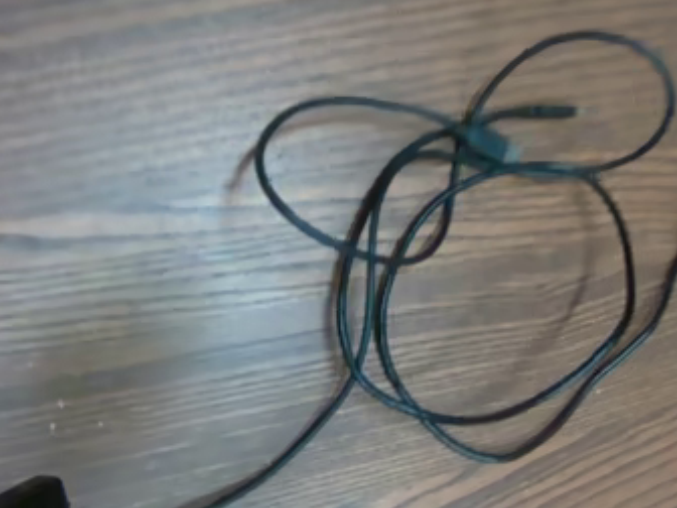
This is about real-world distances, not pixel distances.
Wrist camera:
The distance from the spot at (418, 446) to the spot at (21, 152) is 23.7 centimeters.
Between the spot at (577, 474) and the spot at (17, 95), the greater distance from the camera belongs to the spot at (577, 474).
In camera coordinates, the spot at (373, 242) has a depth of 34.2 centimeters.
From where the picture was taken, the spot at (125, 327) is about 31.1 centimeters away.
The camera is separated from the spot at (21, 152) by 30.7 centimeters.
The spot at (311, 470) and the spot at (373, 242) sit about 12.0 centimeters from each other.
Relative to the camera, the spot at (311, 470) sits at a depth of 32.7 centimeters.
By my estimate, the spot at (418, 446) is 34.1 centimeters from the camera.
